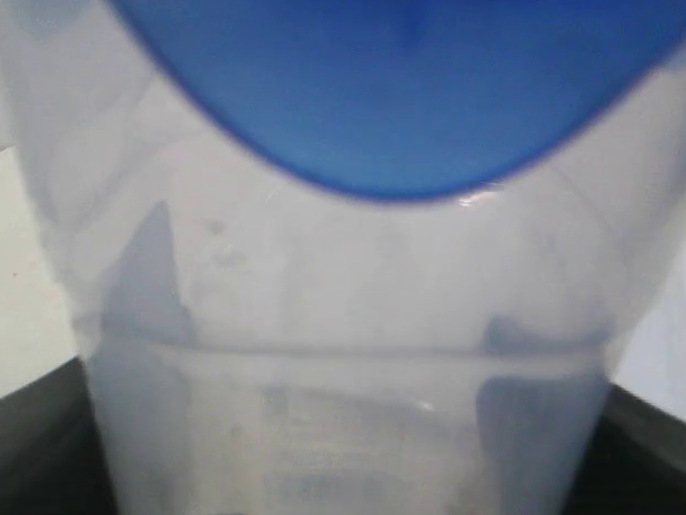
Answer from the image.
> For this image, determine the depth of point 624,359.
247mm.
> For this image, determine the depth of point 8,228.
376mm.
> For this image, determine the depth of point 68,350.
277mm.
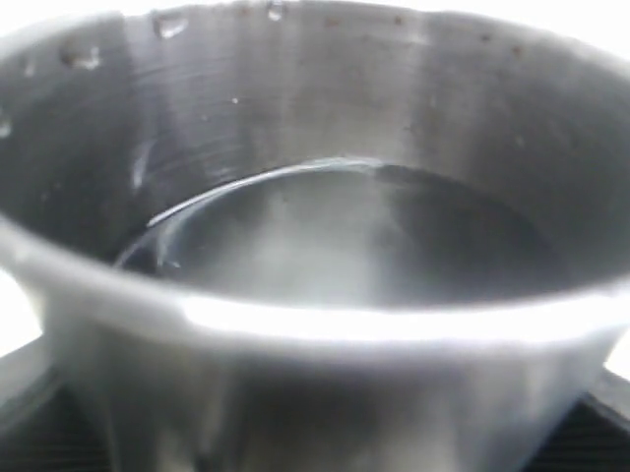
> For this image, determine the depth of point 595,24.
358mm.
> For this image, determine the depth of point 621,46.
372mm.
